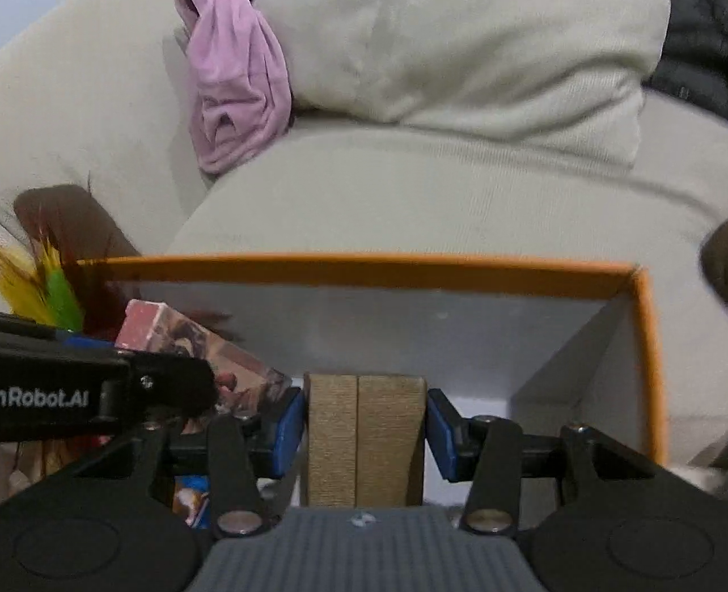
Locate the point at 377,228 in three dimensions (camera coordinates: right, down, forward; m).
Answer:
(0.009, -0.048, 0.304)

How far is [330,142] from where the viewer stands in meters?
0.37

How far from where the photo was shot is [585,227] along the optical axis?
25.9 cm

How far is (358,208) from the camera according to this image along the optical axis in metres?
0.32

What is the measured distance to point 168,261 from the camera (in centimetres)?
16.7

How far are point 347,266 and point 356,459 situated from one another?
2.49 inches

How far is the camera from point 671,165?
0.26 m

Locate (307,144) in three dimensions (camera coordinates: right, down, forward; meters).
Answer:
(-0.053, -0.142, 0.381)

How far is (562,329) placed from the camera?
146 millimetres

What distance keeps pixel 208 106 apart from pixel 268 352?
0.962 ft

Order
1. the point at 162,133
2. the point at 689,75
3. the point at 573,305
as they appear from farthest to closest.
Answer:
the point at 162,133, the point at 689,75, the point at 573,305

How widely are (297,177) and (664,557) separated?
14.38 inches

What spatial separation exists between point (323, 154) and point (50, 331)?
0.28 m

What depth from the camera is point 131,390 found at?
0.10 meters

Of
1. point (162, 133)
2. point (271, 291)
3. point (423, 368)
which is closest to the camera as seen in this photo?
point (271, 291)

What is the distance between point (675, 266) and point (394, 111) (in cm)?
25.4

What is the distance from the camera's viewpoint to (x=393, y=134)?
347 millimetres

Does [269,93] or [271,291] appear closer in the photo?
[271,291]

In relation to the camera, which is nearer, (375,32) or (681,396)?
(681,396)

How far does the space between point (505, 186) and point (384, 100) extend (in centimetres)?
13.4

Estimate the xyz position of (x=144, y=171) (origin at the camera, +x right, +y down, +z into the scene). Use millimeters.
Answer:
(-223, -128, 384)

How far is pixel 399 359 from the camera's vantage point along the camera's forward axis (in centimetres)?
19.2

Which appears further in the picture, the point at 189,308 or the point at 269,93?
the point at 269,93
